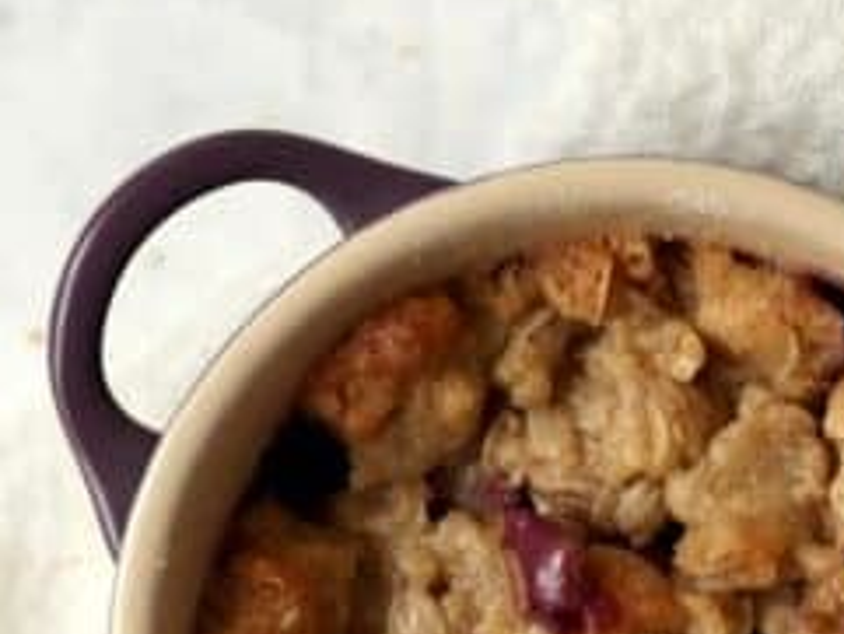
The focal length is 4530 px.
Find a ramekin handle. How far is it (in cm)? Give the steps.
Location: (131, 229)
Edge pixels: (61, 418), (306, 138)
Size in the image = √((306 − 61)² + (418 − 138)²) = 372 px
Actual size ≈ 3.5 cm
Distance from the camera = focal length × actual size / size in the image = 4530 × 3.5 / 372 = 42.6 cm
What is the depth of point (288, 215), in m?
0.483
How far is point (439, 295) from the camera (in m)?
0.435
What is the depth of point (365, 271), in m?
0.428
